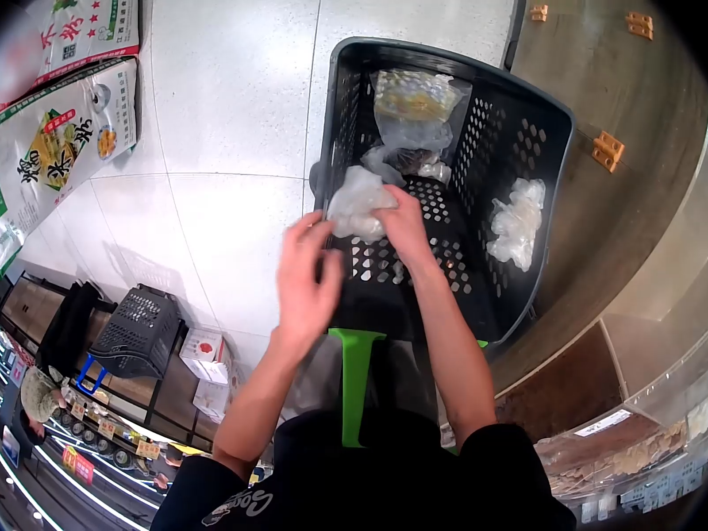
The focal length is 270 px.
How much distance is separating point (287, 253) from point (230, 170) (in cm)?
82.2

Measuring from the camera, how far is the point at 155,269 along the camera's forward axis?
1.314 metres

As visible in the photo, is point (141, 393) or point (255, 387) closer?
point (255, 387)

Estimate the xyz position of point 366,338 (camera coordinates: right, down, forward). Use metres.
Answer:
(0.022, 0.125, 0.456)

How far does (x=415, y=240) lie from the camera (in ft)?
1.212

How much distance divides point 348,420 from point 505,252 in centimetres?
37.8

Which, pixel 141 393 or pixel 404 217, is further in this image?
pixel 141 393

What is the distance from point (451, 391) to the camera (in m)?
0.329

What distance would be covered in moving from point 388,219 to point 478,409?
0.293m

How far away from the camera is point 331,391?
1.538ft

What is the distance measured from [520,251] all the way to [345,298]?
332 millimetres

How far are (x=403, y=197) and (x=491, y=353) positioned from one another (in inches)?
14.42

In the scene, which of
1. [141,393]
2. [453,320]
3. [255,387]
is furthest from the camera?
[141,393]

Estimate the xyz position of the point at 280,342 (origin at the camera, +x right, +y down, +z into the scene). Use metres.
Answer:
(-0.086, 0.089, 0.300)

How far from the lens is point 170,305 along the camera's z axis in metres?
1.458

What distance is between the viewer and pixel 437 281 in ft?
1.184

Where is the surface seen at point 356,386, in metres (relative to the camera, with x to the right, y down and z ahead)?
(0.006, 0.195, 0.411)

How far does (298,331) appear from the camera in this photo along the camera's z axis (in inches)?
11.40

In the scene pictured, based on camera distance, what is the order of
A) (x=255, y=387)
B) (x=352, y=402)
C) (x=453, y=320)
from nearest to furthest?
1. (x=255, y=387)
2. (x=453, y=320)
3. (x=352, y=402)

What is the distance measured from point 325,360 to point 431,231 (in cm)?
40.2

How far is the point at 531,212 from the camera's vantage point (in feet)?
1.247

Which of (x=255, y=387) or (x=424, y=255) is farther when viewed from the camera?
(x=424, y=255)

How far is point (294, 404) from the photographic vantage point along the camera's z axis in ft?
1.500
